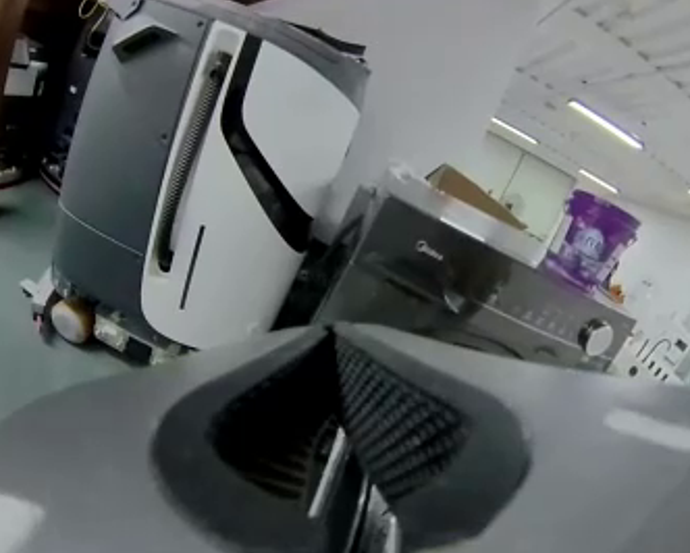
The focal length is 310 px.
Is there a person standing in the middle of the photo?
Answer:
No, there is no person standing there.
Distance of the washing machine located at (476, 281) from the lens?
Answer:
20.2 in
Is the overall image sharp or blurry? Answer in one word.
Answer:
Blurry
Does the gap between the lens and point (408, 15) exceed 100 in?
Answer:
No
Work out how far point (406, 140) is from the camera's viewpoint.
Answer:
67.1 in
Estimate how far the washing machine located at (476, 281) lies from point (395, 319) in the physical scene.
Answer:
5.9 in
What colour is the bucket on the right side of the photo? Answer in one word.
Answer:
Purple
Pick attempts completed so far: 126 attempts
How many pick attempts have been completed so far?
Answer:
So far, 126 attempts have been completed.
